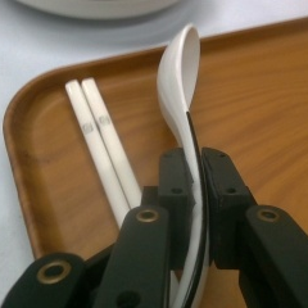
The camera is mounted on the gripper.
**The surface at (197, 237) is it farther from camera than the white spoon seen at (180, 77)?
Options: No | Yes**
No

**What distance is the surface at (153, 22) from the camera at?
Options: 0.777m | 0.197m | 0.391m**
0.197m

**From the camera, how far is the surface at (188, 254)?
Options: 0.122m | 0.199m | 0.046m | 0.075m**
0.075m

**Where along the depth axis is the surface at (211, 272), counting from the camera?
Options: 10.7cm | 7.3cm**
10.7cm

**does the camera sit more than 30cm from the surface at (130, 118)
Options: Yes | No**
No

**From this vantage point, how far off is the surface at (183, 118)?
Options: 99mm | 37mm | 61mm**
99mm

